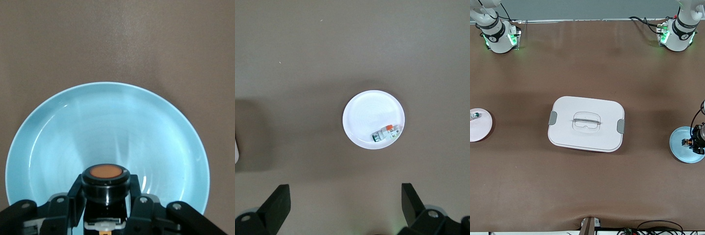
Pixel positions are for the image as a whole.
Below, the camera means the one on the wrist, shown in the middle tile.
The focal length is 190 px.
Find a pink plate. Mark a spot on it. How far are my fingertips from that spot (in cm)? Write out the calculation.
Where the fingertips would meet: pixel (346, 187), depth ≈ 16.4 cm
Pink plate: pixel (367, 115), depth ≈ 57.5 cm
Forward = object depth - fingertip depth = 57.5 - 16.4 = 41.1 cm
Right of the fingertips ≈ 3.8 cm
Down from the fingertips ≈ -6.9 cm
Total distance = √(forward² + right² + down²) = √(41.1² + 3.8² + (-6.9)²) = 41.8 cm
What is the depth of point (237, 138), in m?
0.620
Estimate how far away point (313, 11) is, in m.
0.503
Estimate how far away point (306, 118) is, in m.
0.591
